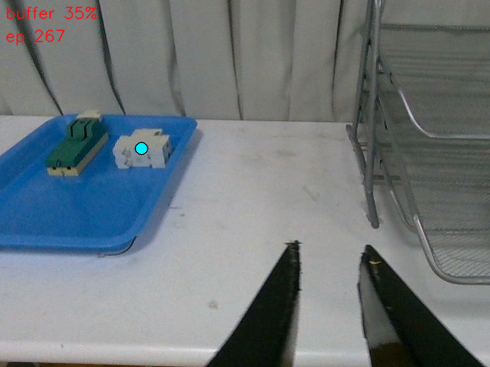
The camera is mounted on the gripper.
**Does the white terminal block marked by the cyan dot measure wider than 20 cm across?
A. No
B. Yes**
A.

